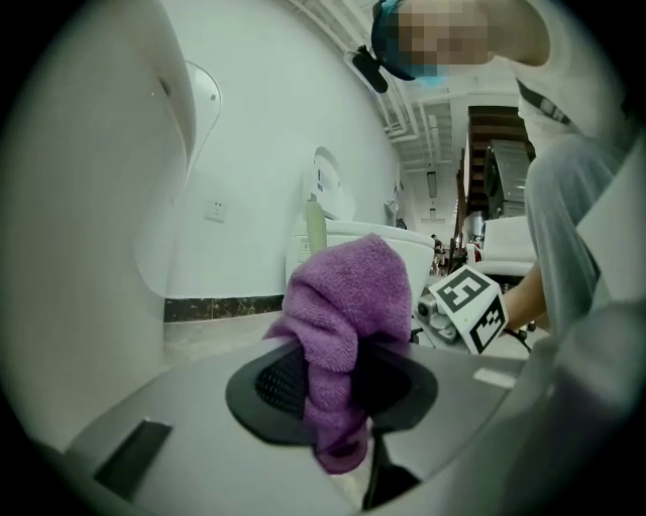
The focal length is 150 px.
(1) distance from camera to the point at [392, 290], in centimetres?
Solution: about 8.4 cm
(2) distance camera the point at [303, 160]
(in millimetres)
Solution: about 828 mm
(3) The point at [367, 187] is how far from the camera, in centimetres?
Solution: about 150.9 cm
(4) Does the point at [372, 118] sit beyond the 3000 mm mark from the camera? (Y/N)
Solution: N
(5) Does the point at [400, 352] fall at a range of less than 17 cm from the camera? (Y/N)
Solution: Y
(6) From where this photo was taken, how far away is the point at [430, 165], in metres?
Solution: about 2.518 m
